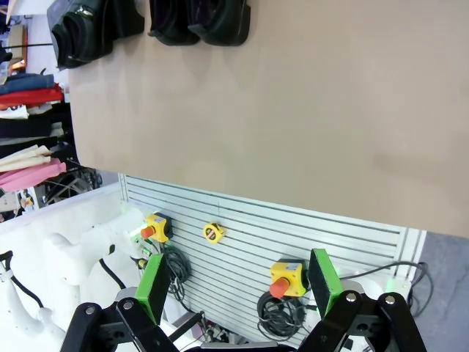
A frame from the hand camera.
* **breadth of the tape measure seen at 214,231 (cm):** 5.6
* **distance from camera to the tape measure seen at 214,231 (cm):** 75.3
